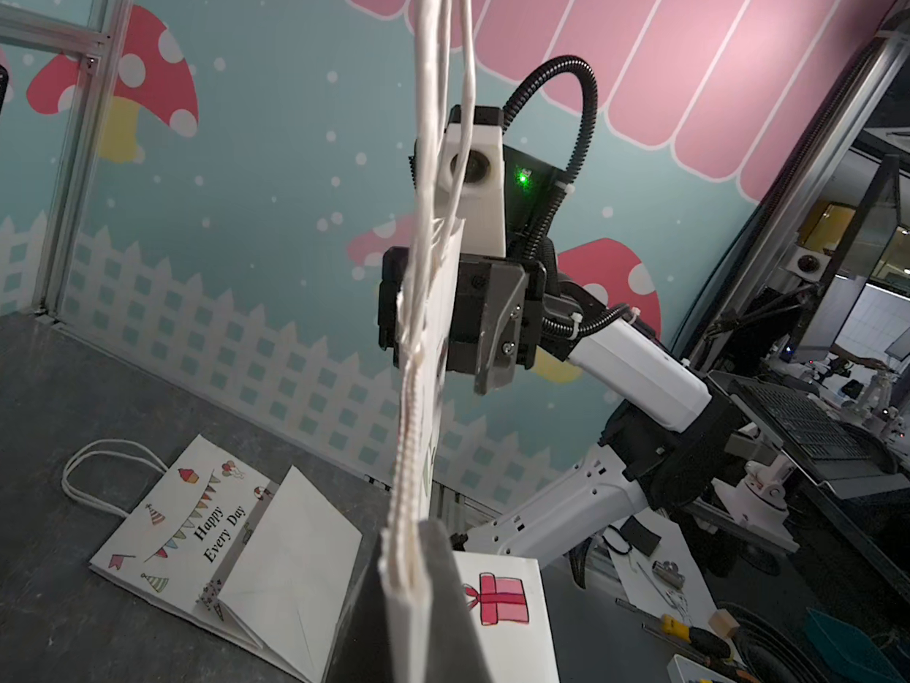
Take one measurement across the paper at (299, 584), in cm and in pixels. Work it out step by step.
Real size ≈ 18.9 cm
Endpoints: (265, 645), (341, 514)
Size in pixels = √((341 − 265)² + (645 − 514)²) = 151 px
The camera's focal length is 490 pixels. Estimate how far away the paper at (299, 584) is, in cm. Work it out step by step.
Depth = focal length × real size ÷ size in pixels = 490 × 18.9 ÷ 151 = 61.3 cm
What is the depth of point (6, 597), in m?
0.460
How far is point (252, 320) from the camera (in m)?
0.851
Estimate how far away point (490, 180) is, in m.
0.282
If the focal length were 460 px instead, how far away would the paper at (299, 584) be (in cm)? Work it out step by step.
Depth = focal length × real size ÷ size in pixels = 460 × 18.9 ÷ 151 = 57.6 cm
